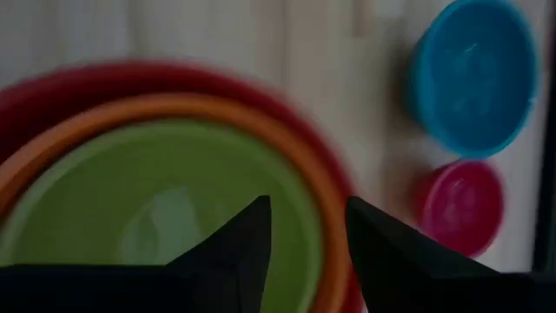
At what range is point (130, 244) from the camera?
18.8 centimetres

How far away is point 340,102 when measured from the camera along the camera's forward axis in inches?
11.14

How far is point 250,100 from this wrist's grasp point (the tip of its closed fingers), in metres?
0.082

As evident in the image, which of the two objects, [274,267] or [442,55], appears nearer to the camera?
[274,267]

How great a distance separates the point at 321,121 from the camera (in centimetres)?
27.8

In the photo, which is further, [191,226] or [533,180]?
[533,180]

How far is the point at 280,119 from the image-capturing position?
17.3 centimetres

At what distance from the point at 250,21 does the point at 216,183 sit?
0.147m

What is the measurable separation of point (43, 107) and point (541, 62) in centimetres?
53.0

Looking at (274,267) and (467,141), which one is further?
(467,141)

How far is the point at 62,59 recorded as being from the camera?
0.675 feet

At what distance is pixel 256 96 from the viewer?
16.6 cm

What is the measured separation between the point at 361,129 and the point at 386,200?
8.6cm

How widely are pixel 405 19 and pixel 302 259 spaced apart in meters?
0.266

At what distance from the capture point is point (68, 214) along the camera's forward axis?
16.2cm

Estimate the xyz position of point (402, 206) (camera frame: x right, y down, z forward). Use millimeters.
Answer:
(143, 56, 323)

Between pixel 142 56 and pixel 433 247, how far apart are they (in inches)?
9.26

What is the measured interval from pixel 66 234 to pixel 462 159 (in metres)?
0.341

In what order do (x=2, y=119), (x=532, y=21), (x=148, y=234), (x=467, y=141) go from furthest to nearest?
(x=532, y=21) → (x=467, y=141) → (x=148, y=234) → (x=2, y=119)

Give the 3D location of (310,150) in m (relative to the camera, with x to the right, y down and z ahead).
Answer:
(0.020, -0.004, 0.180)

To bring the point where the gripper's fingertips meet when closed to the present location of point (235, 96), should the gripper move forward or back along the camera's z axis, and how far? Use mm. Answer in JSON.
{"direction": "forward", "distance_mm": 55}

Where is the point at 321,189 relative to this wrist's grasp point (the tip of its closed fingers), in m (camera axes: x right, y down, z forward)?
(0.018, 0.002, 0.078)

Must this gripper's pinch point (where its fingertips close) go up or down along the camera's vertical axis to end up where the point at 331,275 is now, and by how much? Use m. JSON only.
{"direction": "down", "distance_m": 0.064}

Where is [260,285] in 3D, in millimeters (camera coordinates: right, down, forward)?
(-5, 36, 78)

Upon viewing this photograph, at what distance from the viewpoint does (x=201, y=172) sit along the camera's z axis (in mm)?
190

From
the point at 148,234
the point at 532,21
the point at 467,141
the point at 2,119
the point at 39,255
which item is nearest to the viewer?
the point at 2,119

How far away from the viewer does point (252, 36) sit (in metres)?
0.248
